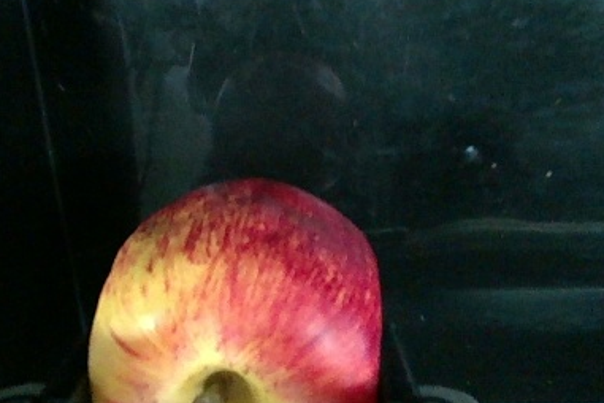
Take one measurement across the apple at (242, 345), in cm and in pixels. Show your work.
Actual span ≈ 5.9 cm
Edges: (89, 345), (379, 345)
Span in the image = 379 - 89 = 290 px
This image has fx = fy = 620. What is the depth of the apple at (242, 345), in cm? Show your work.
Depth = focal length · actual span / span in the image = 620 · 5.9 / 290 = 12.6 cm
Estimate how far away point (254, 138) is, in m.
0.216
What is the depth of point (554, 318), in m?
0.231
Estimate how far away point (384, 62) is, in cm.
20.3
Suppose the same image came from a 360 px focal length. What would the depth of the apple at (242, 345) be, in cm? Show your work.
Depth = focal length · actual span / span in the image = 360 · 5.9 / 290 = 7.3 cm
